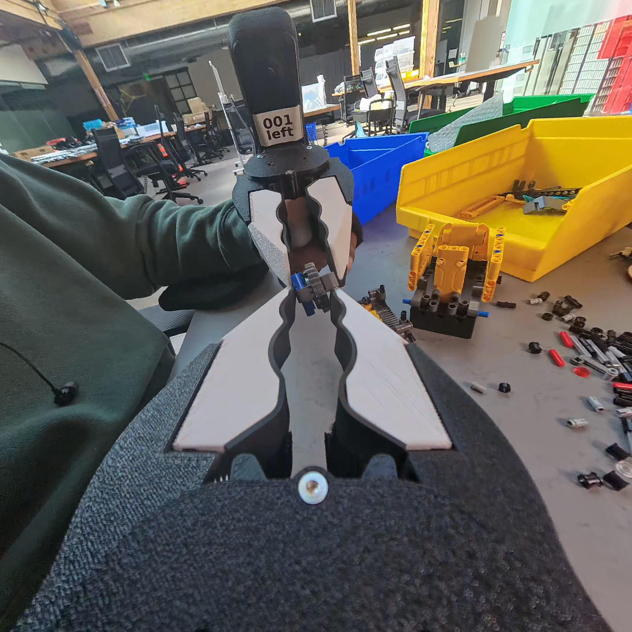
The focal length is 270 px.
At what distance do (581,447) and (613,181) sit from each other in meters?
0.23

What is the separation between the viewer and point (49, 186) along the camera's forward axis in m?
0.32

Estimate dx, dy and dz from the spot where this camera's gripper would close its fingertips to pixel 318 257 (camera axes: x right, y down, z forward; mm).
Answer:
(2, -42, 102)

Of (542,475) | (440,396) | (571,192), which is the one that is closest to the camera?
(440,396)

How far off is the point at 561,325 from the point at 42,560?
1.379 ft

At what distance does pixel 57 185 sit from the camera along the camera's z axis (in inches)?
12.97

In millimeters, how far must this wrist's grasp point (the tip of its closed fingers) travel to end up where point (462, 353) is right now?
165

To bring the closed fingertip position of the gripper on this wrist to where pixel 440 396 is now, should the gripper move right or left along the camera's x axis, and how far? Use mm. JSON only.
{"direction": "right", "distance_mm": 35}

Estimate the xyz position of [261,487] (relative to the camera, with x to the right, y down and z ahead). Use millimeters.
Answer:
(-10, 33, 51)

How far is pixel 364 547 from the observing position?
4.4 centimetres

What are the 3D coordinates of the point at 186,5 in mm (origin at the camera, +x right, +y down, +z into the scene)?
(-2425, -5821, 4965)

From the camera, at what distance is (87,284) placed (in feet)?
0.92

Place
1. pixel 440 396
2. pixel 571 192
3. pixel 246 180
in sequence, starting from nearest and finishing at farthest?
pixel 440 396
pixel 246 180
pixel 571 192

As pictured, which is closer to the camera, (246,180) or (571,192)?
(246,180)

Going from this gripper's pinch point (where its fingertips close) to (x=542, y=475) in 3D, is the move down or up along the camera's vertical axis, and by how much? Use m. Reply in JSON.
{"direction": "down", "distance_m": 0.111}

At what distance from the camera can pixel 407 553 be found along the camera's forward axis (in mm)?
43

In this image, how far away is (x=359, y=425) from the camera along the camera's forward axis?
0.07 meters

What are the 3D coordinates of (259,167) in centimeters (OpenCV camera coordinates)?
(-4.7, -12.4, 22.2)

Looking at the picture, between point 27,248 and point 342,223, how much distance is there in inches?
11.61

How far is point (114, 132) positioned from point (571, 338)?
400.1 centimetres

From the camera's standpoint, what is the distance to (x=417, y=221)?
0.37m

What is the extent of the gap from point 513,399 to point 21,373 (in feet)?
1.18

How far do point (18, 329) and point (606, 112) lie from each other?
5.66 meters

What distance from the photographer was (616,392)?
18.7cm

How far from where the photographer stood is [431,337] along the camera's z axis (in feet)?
0.85

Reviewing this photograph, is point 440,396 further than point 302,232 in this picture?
No

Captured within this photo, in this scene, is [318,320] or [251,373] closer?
[251,373]
